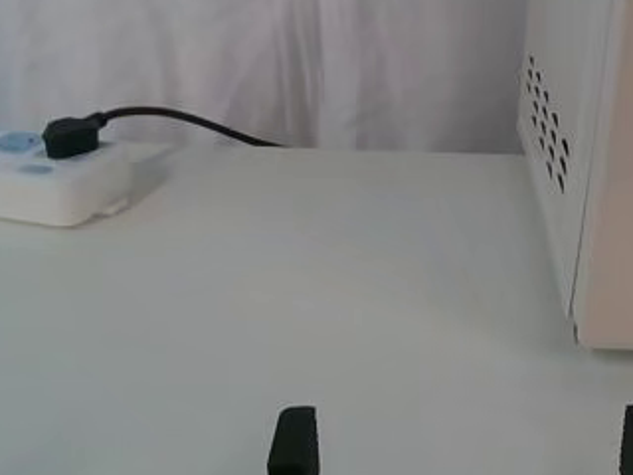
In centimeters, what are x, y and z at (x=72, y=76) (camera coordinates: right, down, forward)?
(-20.9, -14.1, 70.1)

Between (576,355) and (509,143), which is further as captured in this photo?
(509,143)

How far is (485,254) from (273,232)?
5.14 inches

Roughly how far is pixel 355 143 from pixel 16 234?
29.2 centimetres

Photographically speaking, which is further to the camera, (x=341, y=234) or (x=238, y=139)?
(x=238, y=139)

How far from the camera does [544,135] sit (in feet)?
1.538

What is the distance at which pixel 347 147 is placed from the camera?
0.687 meters

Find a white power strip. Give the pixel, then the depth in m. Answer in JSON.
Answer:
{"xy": [0, 175], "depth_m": 0.508}

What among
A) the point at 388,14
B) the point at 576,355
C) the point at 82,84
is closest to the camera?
the point at 576,355

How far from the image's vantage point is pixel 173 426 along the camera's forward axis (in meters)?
0.339

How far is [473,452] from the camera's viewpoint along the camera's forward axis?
0.317m

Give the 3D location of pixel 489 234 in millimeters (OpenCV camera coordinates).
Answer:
(108, -2, 483)

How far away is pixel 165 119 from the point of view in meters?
0.688

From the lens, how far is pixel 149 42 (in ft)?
2.209

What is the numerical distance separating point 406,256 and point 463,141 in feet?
0.777

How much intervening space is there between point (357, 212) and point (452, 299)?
0.120m

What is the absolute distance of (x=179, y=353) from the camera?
0.386 m

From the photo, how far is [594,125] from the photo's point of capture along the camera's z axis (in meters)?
0.322
